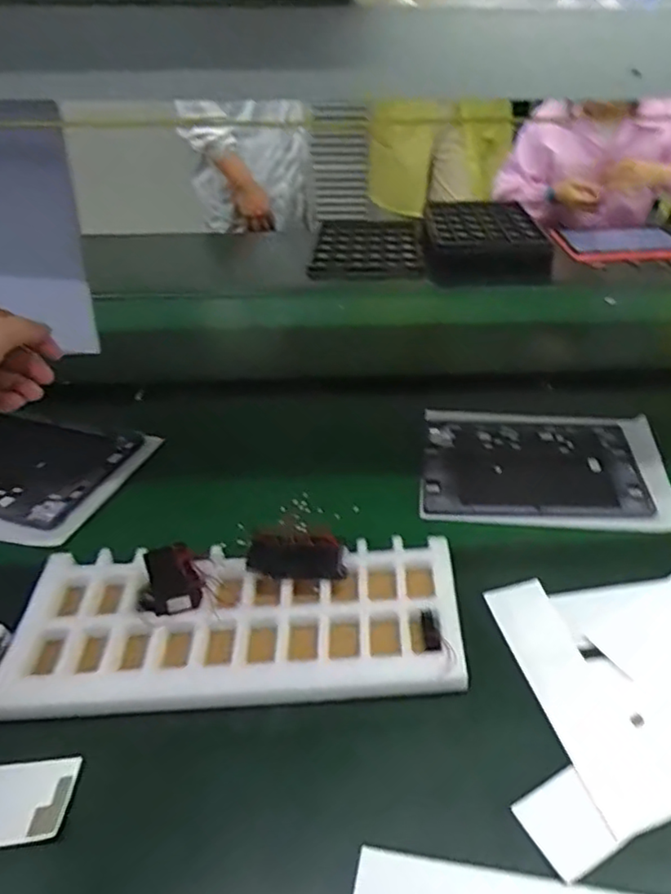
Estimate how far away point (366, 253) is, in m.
1.38
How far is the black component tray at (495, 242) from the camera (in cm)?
135.4
